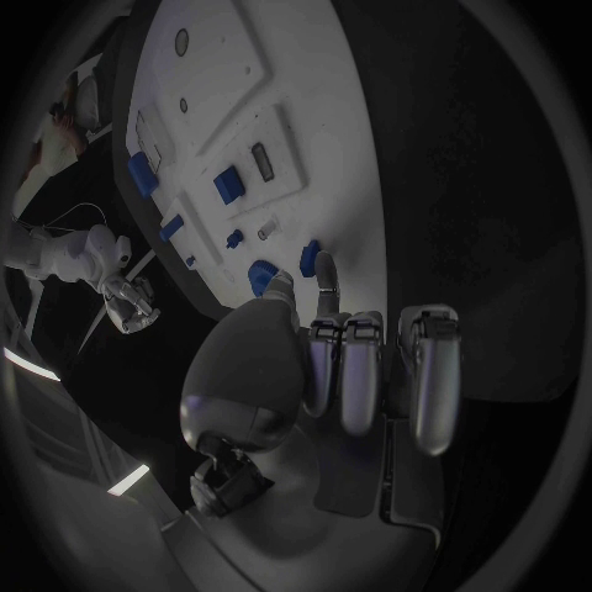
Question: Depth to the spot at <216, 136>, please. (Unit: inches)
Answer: 4.6

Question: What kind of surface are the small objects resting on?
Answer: A pale, light-coloured tabletop.

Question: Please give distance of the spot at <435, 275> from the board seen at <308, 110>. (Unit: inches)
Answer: 5.4

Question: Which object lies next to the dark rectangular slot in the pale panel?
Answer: A blue block lies next to the dark rectangular slot.

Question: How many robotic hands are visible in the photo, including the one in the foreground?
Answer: There are two robotic hands visible.

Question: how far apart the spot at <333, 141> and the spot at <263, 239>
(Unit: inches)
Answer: 3.7

